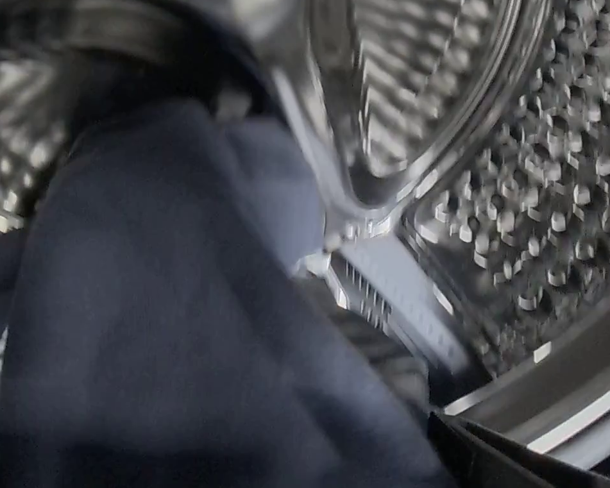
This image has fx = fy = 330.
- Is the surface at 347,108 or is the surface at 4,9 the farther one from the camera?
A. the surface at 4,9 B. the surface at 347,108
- B.
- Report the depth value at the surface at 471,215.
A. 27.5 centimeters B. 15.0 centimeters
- A.
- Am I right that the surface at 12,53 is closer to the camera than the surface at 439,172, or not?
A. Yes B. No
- A.
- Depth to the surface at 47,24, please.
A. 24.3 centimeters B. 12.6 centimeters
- B.
